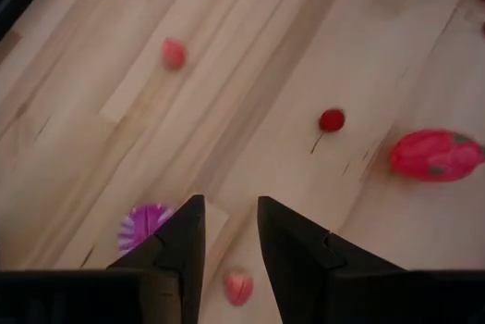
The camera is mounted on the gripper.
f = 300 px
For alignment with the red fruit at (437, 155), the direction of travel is right.
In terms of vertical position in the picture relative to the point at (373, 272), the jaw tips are further up.
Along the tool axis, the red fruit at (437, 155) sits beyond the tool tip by 0.134 m.
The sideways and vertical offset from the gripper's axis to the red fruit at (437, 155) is 0.181 m to the right and 0.025 m down.
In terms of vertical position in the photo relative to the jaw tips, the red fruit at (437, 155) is further up.
